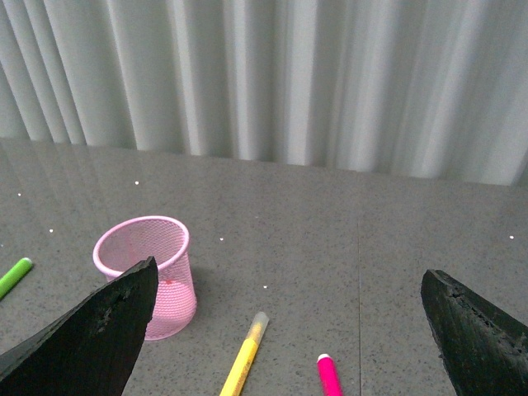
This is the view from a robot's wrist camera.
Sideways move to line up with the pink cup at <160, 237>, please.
119 mm left
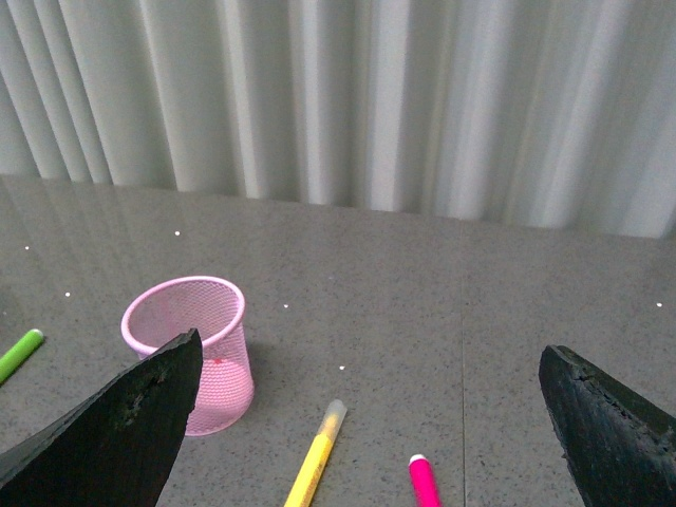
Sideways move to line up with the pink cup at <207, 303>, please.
117 mm left
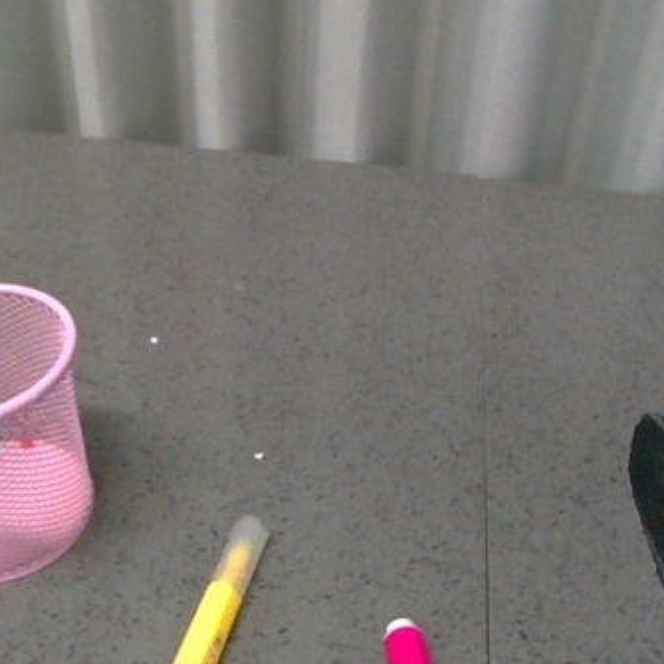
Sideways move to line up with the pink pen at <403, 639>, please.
50 mm right
